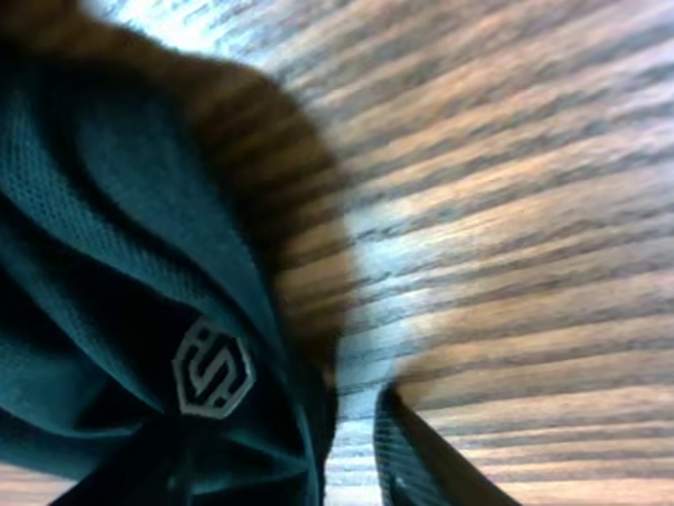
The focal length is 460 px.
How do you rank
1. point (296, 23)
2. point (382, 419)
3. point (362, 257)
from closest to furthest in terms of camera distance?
1. point (296, 23)
2. point (362, 257)
3. point (382, 419)

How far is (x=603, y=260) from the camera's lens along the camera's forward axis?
6.5 cm

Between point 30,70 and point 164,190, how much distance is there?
0.077 feet

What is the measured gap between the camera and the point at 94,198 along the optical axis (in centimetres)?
6.2

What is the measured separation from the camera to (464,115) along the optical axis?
0.056 m

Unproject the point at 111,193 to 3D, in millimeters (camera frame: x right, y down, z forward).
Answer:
(-32, -9, 62)

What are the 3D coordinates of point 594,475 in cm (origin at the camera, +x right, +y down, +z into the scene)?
(5.2, 4.5, 9.8)

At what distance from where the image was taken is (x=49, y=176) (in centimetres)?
5.9

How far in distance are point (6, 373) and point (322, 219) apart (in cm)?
6.6

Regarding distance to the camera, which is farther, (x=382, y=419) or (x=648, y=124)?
(x=382, y=419)

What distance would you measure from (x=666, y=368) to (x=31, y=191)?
0.324ft

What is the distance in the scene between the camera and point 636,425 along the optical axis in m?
0.084

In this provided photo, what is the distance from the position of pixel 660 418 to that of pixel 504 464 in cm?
3.2

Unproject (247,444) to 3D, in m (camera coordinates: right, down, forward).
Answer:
(-0.018, 0.039, 0.091)

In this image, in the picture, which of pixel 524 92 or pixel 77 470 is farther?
pixel 77 470

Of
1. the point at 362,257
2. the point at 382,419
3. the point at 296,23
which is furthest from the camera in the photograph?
the point at 382,419

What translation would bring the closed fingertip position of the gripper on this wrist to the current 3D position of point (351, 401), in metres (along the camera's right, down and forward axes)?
(0.012, -0.003, 0.003)

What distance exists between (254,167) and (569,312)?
0.052 metres

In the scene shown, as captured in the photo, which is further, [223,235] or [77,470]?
[77,470]

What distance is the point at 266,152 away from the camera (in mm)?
63

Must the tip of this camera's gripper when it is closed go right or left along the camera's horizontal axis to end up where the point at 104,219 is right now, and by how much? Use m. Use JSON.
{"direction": "left", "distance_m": 0.025}

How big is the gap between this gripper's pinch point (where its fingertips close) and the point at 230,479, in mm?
20

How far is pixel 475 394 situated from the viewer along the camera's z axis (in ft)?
0.289

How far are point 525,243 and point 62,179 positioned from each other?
65 mm

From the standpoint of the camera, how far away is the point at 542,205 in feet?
0.201

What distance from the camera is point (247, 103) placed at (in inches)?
2.33
